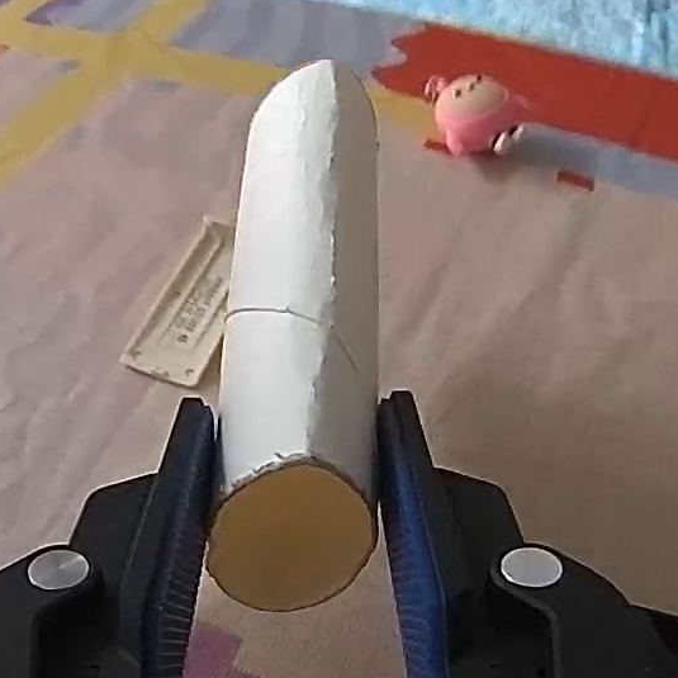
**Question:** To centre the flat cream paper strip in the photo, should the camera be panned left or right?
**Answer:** left

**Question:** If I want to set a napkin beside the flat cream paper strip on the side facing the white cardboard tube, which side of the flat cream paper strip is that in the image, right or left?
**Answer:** right

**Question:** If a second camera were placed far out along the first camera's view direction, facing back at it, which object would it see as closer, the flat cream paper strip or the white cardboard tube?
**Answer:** the flat cream paper strip

